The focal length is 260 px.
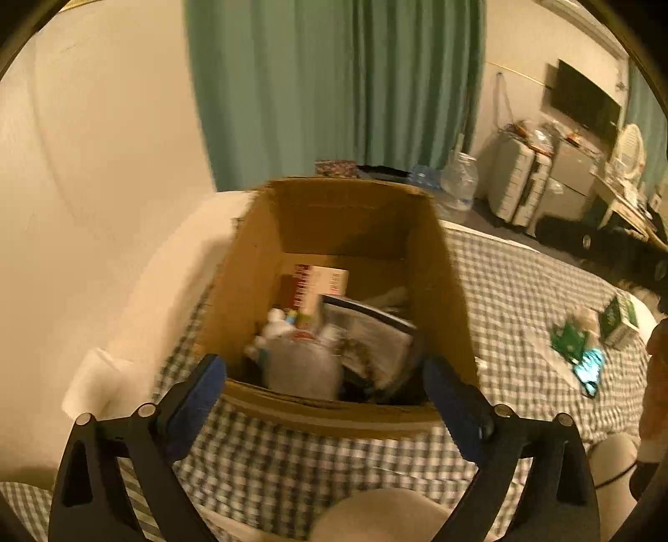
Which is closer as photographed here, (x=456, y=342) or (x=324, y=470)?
(x=456, y=342)

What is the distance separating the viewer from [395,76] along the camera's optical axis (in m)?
1.339

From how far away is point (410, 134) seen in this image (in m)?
1.647

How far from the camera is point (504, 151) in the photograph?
4.151 feet

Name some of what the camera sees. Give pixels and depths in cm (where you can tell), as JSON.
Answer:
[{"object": "green-checked cloth", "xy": [522, 291], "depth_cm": 37.0}, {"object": "clear bottle", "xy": [300, 367]}, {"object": "green-white carton", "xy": [620, 323]}, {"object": "red-and-tan carton", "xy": [319, 281], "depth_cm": 35.0}, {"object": "dark booklet", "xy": [376, 333], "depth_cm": 26.9}, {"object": "TV", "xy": [585, 104]}]

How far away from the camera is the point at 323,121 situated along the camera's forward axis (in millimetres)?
1272

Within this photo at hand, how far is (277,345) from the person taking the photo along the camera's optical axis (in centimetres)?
24.7

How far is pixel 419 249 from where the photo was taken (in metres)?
0.325

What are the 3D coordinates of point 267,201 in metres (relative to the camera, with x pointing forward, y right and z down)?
(0.325, -0.075, -0.112)

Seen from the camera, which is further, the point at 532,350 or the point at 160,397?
the point at 532,350

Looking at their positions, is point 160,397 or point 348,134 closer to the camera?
point 160,397

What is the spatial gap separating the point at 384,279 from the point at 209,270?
0.291 metres

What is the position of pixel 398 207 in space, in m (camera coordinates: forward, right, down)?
(0.326, 0.101, -0.106)

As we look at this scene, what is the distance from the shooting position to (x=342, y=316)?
288 millimetres

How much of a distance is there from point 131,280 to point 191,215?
201 millimetres

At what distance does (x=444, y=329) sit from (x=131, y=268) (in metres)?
0.491

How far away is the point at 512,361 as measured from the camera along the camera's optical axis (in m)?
0.297

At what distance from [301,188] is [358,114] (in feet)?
5.732
